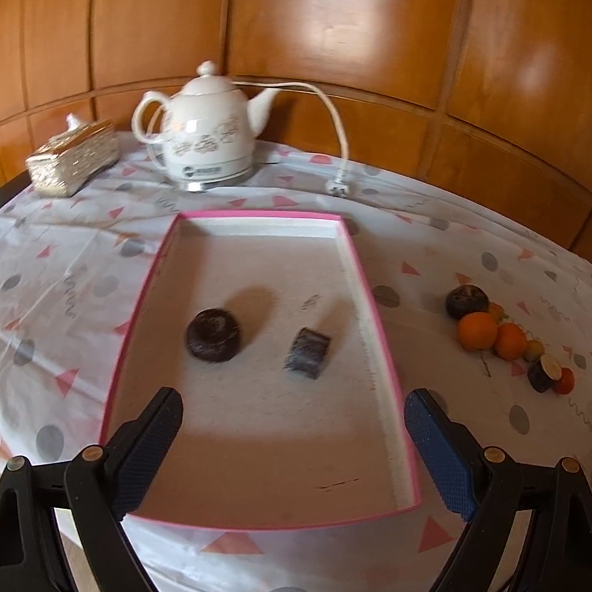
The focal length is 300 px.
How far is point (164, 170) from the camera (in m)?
0.46
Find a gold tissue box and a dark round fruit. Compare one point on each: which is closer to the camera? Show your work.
Gold tissue box: pixel (72, 155), depth ≈ 37.7 cm
Dark round fruit: pixel (213, 334), depth ≈ 21.0 cm
Compare the depths: 21.0 < 37.7
Closer to the camera: dark round fruit
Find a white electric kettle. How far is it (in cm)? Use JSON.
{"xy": [204, 131], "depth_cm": 35.6}
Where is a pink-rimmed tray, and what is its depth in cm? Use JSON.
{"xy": [336, 290], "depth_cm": 28.6}
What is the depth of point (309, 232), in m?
0.34
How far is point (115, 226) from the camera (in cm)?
33.4
